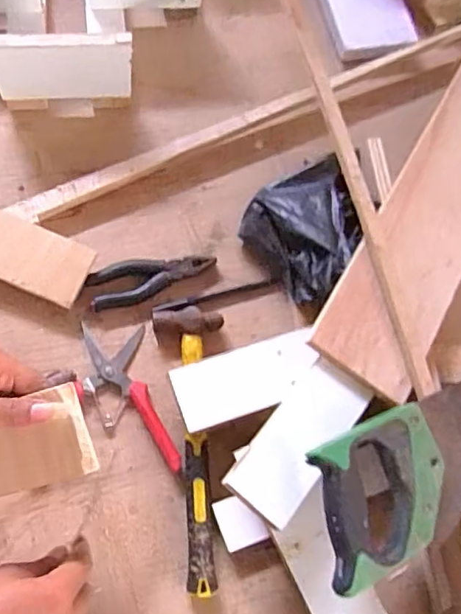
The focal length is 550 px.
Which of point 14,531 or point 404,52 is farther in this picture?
point 404,52

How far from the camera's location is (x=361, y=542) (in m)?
0.44

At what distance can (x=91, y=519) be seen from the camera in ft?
1.70

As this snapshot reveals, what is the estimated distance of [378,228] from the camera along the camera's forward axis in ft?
1.94

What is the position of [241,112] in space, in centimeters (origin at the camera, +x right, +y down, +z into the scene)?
(1.1, -23.4, 68.2)

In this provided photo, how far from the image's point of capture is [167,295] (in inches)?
23.88

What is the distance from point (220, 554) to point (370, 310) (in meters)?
0.28

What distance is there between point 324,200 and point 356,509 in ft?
1.09

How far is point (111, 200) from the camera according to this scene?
64.3 centimetres

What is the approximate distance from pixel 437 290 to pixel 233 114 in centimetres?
31.6

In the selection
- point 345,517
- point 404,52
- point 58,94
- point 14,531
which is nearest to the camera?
point 345,517

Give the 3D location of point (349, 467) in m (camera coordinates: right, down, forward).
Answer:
(0.097, 0.134, 0.459)

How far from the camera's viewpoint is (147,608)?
50.0cm

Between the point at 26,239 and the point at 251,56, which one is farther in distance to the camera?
the point at 251,56

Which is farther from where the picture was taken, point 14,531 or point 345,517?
point 14,531

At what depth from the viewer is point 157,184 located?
0.66 m

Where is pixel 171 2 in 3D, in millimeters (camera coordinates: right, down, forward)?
(-78, -387, 719)

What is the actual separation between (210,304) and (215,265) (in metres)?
0.05

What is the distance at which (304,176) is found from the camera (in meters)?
0.66

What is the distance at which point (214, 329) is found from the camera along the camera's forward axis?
1.926 feet

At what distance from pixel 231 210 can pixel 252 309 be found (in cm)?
12.6

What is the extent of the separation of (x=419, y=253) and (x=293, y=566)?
34.1 centimetres

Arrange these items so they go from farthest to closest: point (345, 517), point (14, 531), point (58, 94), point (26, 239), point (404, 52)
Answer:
point (404, 52) → point (58, 94) → point (26, 239) → point (14, 531) → point (345, 517)
